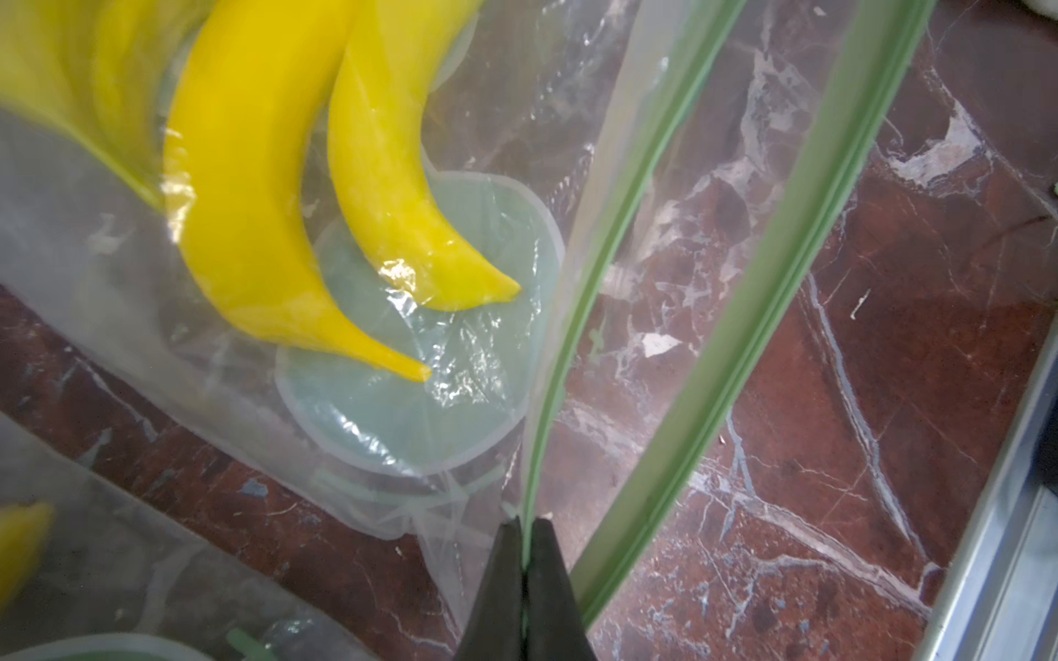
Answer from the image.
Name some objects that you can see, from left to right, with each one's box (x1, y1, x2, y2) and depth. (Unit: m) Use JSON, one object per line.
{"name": "yellow banana", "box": [90, 0, 212, 182], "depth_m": 0.118}
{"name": "yellow banana", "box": [163, 0, 430, 381], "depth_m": 0.109}
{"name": "yellow banana", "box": [328, 0, 520, 311], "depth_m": 0.123}

